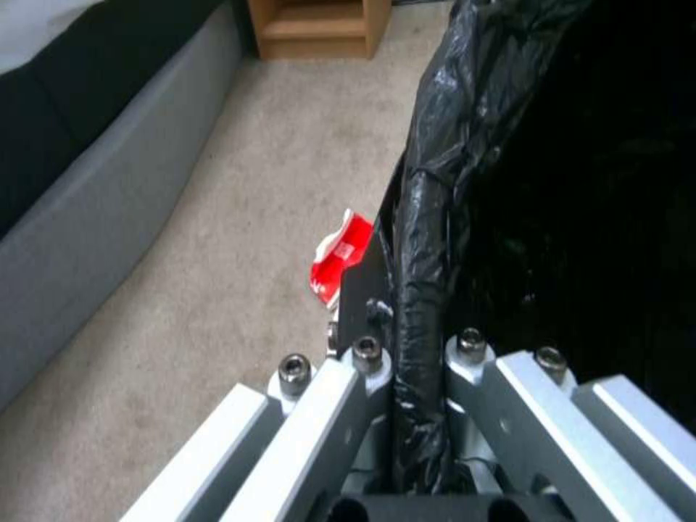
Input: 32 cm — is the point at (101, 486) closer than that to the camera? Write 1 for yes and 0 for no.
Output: 0
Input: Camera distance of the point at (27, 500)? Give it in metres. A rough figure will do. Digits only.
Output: 0.49
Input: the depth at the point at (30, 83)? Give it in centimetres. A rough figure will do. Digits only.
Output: 52
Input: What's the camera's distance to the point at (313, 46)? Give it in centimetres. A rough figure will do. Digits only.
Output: 115
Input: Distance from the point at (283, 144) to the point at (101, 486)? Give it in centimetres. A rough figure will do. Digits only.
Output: 65
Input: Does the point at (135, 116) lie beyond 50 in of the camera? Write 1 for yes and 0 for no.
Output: 0
